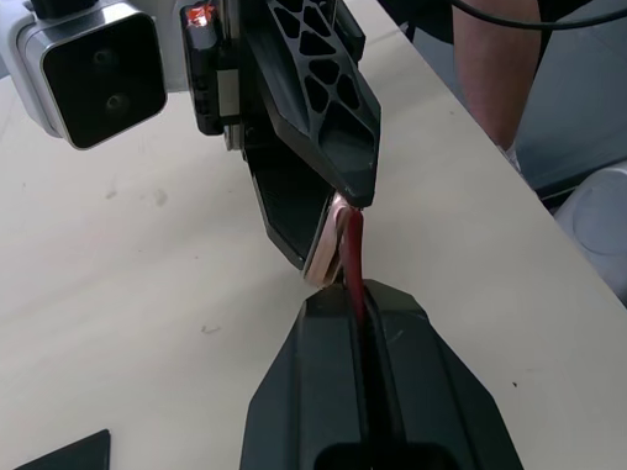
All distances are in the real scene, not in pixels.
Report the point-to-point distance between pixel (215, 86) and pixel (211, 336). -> 137 mm.
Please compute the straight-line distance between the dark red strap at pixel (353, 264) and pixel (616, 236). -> 311 mm.
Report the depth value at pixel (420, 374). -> 67 mm.
